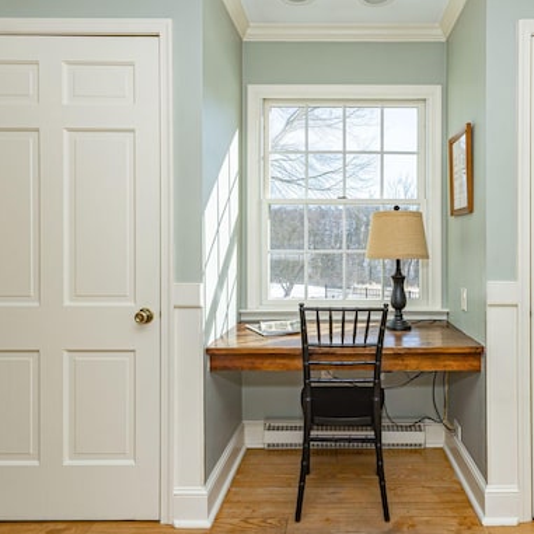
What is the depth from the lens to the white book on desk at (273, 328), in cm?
271.3
